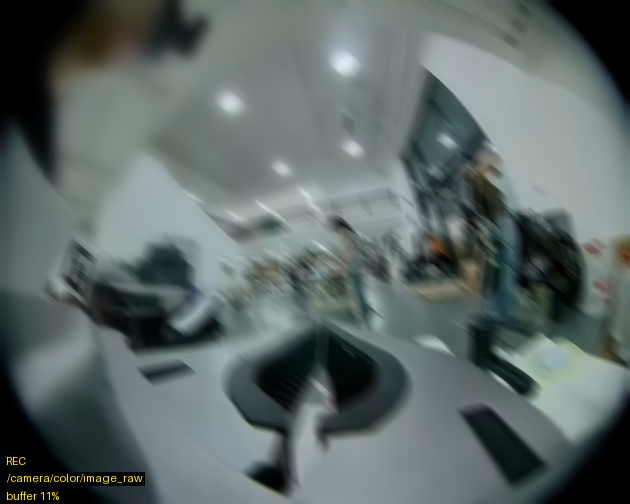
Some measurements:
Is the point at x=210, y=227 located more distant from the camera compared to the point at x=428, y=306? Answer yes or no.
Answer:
yes
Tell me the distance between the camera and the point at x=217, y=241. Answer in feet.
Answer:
13.1 ft
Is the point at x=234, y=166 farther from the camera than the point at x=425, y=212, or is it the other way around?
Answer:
the point at x=234, y=166
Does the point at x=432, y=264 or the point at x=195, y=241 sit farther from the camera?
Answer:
the point at x=432, y=264
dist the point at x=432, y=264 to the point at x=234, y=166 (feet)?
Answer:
27.9 ft
